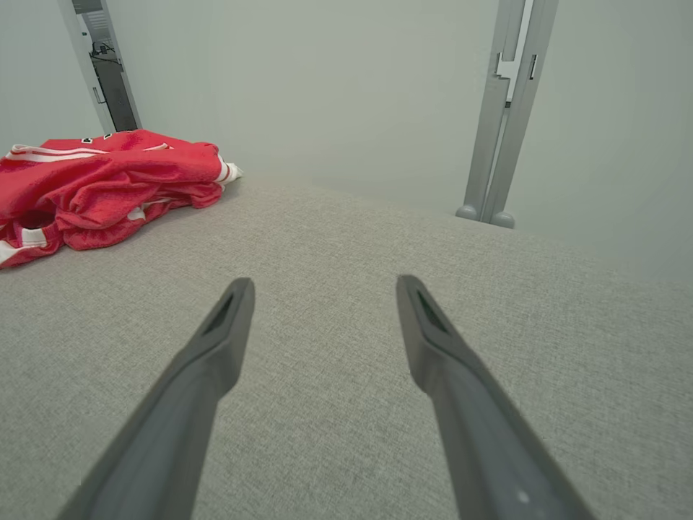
Compute the depth of the spot at (518, 154) in camera coordinates. Tell me briefly.
The depth of the spot at (518, 154) is 63.2cm.
depth of the spot at (676, 326)
Tell me briefly.
The camera depth at the spot at (676, 326) is 25.7cm.
How far is the spot at (354, 24) from me, looking through this camera? Tell me briefly.
From the lens, the spot at (354, 24) is about 64.6cm away.
Which has more distance from the camera: the spot at (197, 253) or the spot at (325, 485)? Use a full sentence.
Depth comparison of the spot at (325, 485) and the spot at (197, 253): the farther is the spot at (197, 253).
Estimate how far the spot at (243, 267) lies from the spot at (354, 24) in the physical scene. Use a full sentence.
Measured point to point, the spot at (354, 24) and the spot at (243, 267) are 56.3cm apart.
Depth of the spot at (243, 267) from the viewer? Tell me briefly.
The spot at (243, 267) lies at roughly 30.7cm from the camera.
How far is the spot at (434, 466) to the spot at (197, 253)? Use a full sentence.
distance from the spot at (434, 466) to the spot at (197, 253) is roughly 26.4cm
